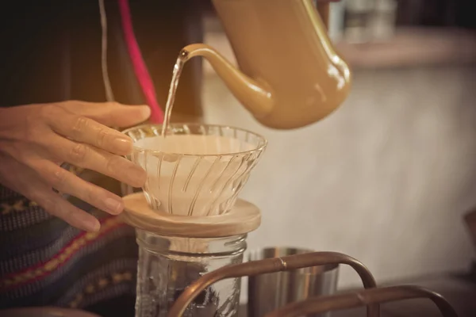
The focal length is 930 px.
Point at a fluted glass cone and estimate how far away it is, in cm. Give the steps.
Location: (195, 165)
Endpoints: (132, 160), (257, 162)
Apparent size = √((257 - 132)² + (162 - 160)²) = 125 px
Real size ≈ 10.2 cm
Distance from the camera = focal length · real size / apparent size = 930 · 10.2 / 125 = 75.9 cm
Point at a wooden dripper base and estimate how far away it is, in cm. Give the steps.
Location: (190, 223)
Endpoints: (120, 216), (260, 223)
Apparent size = √((260 - 120)² + (223 - 216)²) = 140 px
Real size ≈ 11.2 cm
Distance from the camera = focal length · real size / apparent size = 930 · 11.2 / 140 = 74.4 cm
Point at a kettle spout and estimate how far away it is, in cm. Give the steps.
Location: (234, 80)
Endpoints: (190, 44), (271, 110)
Apparent size = √((271 - 190)² + (110 - 44)²) = 104 px
Real size ≈ 9.3 cm
Distance from the camera = focal length · real size / apparent size = 930 · 9.3 / 104 = 83.2 cm
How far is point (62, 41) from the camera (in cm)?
90.5
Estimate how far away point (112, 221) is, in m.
0.929
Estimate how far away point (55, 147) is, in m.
0.766
